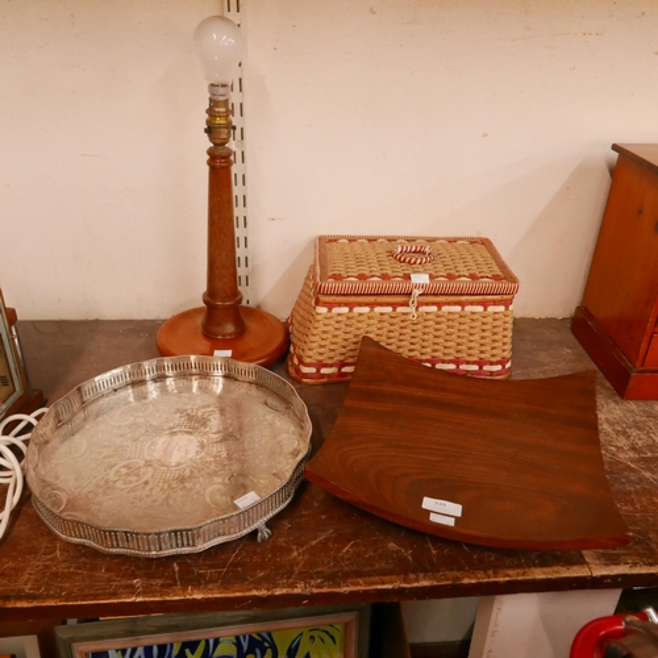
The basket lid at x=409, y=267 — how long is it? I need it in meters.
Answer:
I'd put the basket lid at x=409, y=267 at 0.24 meters.
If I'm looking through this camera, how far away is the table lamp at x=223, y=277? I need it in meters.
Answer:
Maybe 1.22 meters.
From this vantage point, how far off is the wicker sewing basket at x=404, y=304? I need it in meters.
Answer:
Depth: 1.18 meters.
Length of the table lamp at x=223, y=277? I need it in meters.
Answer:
Maybe 0.42 meters.
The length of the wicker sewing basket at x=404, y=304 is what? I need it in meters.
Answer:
It's about 0.27 meters long.
